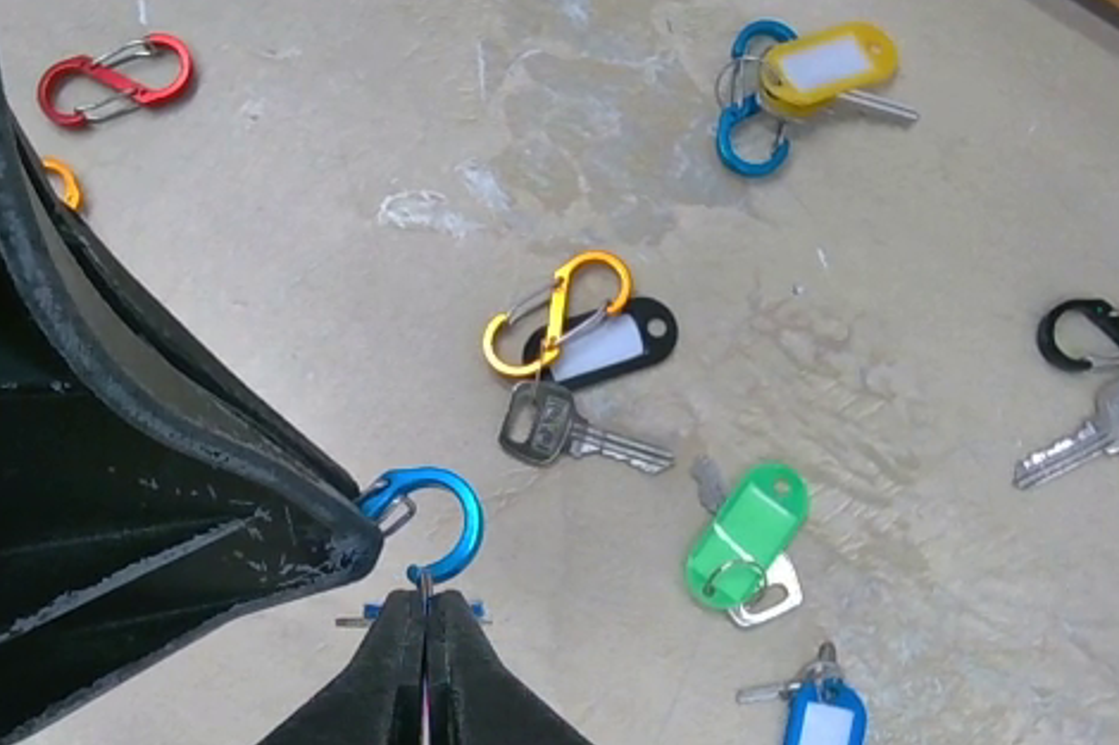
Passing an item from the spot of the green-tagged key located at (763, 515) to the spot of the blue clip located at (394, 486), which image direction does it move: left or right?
left
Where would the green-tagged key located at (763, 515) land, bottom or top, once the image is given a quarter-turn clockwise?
bottom
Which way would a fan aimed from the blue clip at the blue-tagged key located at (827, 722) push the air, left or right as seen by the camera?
right
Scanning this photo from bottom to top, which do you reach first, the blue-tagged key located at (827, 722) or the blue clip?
the blue-tagged key
